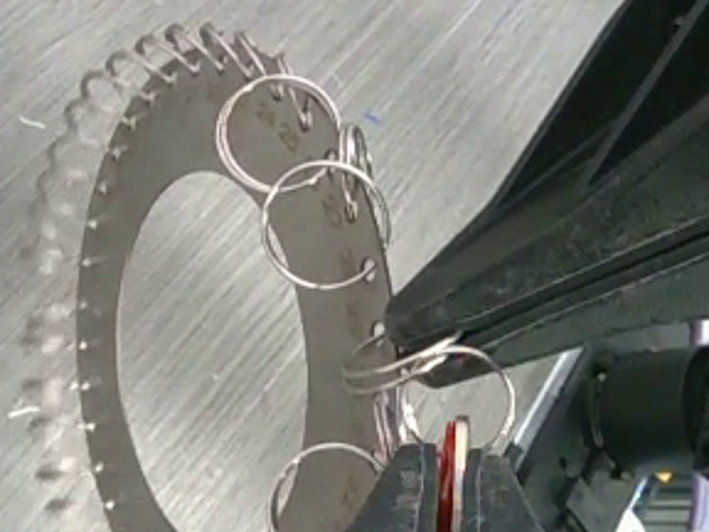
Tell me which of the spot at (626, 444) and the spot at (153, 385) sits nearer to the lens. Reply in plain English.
The nearer to the camera, of the spot at (626, 444) and the spot at (153, 385), is the spot at (153, 385).
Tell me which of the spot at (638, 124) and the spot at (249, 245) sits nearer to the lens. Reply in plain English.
The nearer to the camera, of the spot at (638, 124) and the spot at (249, 245), is the spot at (638, 124).
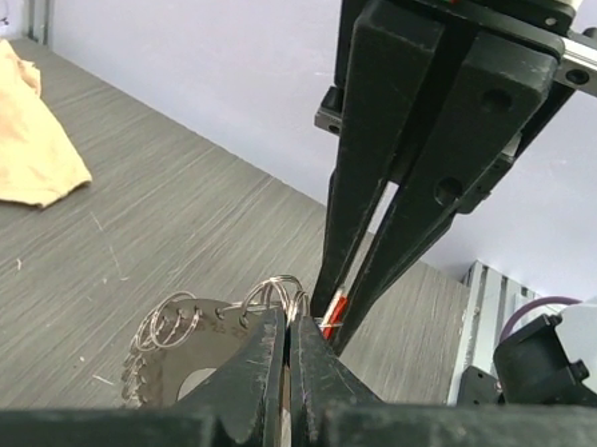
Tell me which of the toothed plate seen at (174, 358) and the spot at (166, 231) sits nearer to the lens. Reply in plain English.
The nearer to the camera, of the toothed plate seen at (174, 358) and the spot at (166, 231), is the toothed plate seen at (174, 358).
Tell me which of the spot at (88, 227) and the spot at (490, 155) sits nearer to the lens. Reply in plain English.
The nearer to the camera, of the spot at (88, 227) and the spot at (490, 155), is the spot at (490, 155).
